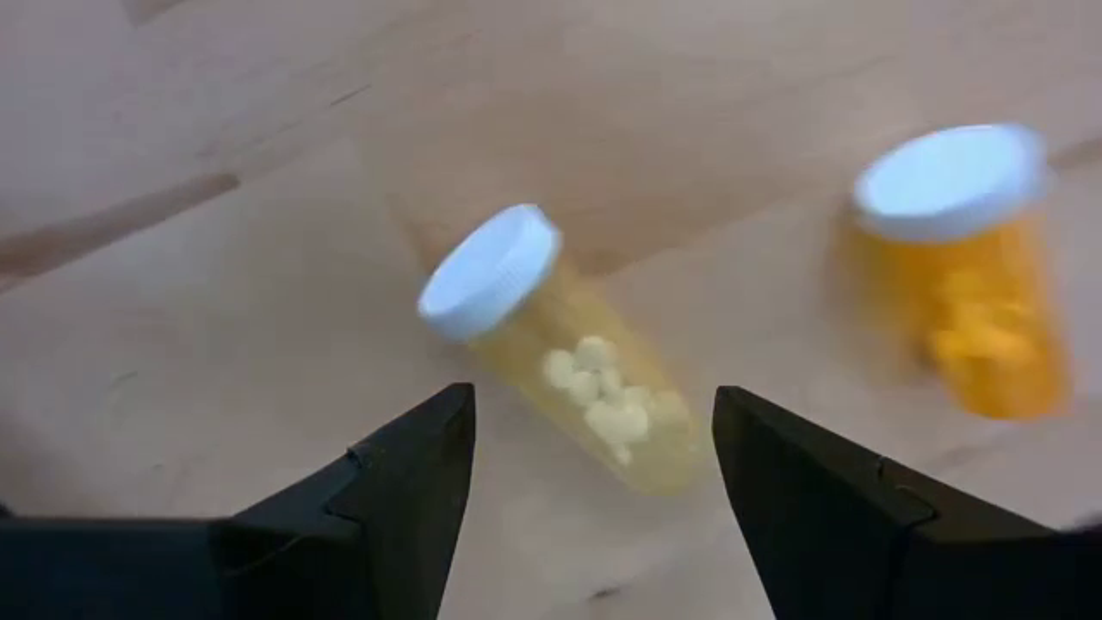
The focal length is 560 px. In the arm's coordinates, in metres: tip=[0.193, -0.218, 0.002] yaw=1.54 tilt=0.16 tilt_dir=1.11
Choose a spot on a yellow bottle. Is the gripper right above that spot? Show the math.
Yellow bottle: at (569, 352)
Going straight down, the gripper lands at: (594, 382)
Gap right in the image ~ -0.004 m
Gap up in the image ~ 0.007 m
Image right, in the arm's axes = (cos(yaw), sin(yaw)) = (cos(1.54), sin(1.54)) = (0.031, 1.000)
Image up, in the arm's axes = (-sin(yaw), cos(yaw)) = (-1.000, 0.031)
Move = gap right * image right + gap up * image up = -0.004 * (0.031, 1.000) + 0.007 * (-1.000, 0.031) = (-0.007, -0.004) m
Goal = tip + move = (0.193, -0.218) + (-0.007, -0.004) = (0.186, -0.222) m
Distance to move = sqrt((-0.007)**2 + (-0.004)**2) = 0.008 m
Lined up (within 0.02 m)? 0.008 < 0.02, so yes
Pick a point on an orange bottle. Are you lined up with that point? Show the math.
Orange bottle: at (965, 267)
Going straight down, the gripper lands at: (594, 382)
Gap right in the image ~ 0.075 m
Gap up in the image ~ 0.025 m
Image right, in the arm's axes = (cos(yaw), sin(yaw)) = (cos(1.54), sin(1.54)) = (0.031, 1.000)
Image up, in the arm's axes = (-sin(yaw), cos(yaw)) = (-1.000, 0.031)
Move = gap right * image right + gap up * image up = 0.075 * (0.031, 1.000) + 0.025 * (-1.000, 0.031) = (-0.023, 0.076) m
Goal = tip + move = (0.193, -0.218) + (-0.023, 0.076) = (0.170, -0.142) m
Distance to move = sqrt((-0.023)**2 + 0.076**2) = 0.079 m
Lined up (within 0.02 m)? 0.079 >= 0.02, so no
